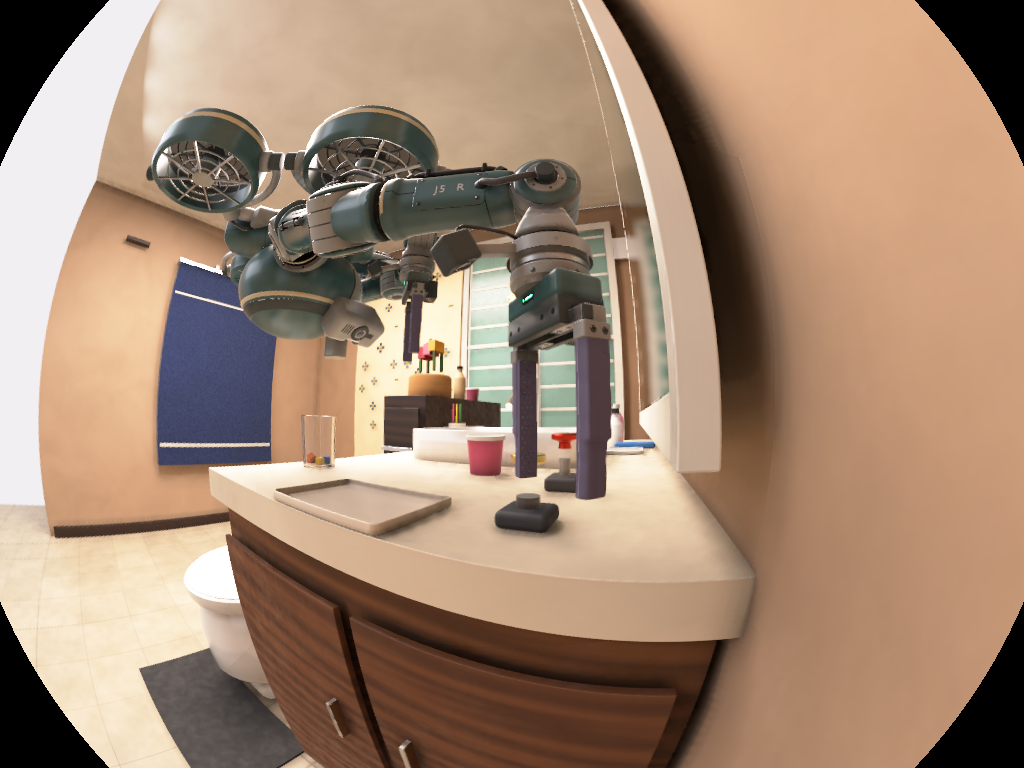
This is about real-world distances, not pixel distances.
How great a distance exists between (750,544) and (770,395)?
12.1 centimetres

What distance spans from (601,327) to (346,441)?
3437mm

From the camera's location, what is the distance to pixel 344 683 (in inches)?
12.17

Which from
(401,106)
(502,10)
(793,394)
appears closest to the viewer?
(793,394)

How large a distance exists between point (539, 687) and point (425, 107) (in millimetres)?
2211

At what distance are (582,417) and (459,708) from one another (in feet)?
1.178

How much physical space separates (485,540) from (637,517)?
0.187 meters

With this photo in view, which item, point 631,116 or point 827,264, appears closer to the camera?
point 827,264

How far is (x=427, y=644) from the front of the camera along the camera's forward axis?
295mm

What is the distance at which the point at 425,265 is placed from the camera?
22.50 inches

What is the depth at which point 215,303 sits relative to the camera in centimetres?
207.9

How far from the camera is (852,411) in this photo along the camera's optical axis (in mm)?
90

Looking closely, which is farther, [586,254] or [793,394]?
[586,254]

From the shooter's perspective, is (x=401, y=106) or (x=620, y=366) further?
(x=620, y=366)

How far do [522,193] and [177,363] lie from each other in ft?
10.242

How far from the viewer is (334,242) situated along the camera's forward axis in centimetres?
28.7

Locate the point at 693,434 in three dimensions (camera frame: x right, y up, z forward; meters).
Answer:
(0.104, -0.029, 0.171)

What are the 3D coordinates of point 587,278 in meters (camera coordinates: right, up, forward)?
(0.052, 0.072, 0.218)

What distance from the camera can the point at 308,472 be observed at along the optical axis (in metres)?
0.597

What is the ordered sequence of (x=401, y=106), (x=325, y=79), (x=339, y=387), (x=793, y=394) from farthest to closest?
(x=339, y=387) > (x=401, y=106) > (x=325, y=79) > (x=793, y=394)

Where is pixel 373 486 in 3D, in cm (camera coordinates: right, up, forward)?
(-22.3, -16.5, 49.3)

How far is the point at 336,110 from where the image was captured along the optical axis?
1.262 m

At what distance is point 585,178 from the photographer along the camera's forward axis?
6.711 ft
